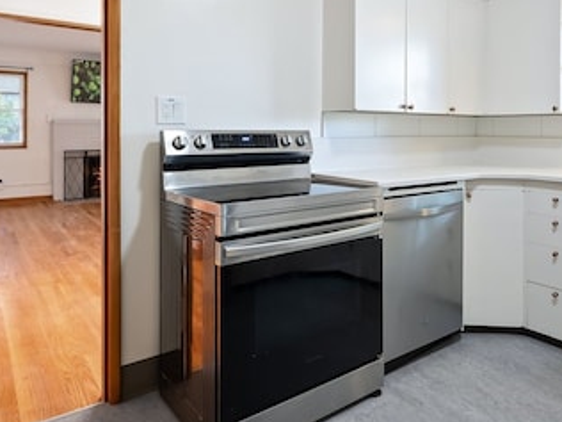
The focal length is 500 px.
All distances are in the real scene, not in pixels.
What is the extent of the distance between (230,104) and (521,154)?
79.2 inches

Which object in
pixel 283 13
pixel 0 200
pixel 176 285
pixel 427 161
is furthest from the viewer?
pixel 0 200

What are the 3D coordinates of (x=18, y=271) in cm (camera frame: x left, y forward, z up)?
(202, 463, -45)

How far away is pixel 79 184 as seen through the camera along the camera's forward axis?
8.66 meters

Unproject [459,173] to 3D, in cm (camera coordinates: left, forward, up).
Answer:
(-101, 268, 21)

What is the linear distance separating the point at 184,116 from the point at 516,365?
200 centimetres

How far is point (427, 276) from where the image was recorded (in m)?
2.51

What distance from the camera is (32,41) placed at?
7.62m

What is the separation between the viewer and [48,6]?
14.1 feet

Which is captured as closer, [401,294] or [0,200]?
[401,294]

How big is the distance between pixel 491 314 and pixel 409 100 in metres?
1.31

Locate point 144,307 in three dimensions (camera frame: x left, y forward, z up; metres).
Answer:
(0.57, 2.45, -0.41)

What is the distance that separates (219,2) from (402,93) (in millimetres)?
1088

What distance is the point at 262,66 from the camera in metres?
2.61

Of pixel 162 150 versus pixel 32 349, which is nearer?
pixel 162 150

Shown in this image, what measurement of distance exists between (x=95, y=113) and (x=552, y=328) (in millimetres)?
7973

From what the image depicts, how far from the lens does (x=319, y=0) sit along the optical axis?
2.74 metres

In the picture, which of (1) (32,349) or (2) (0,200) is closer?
(1) (32,349)

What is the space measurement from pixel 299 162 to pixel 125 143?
83 centimetres

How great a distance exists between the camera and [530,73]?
2836mm

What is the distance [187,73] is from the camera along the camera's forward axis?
2417mm

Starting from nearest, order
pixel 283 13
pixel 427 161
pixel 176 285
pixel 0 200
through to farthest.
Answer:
pixel 176 285, pixel 283 13, pixel 427 161, pixel 0 200

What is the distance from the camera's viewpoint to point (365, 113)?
2940 mm
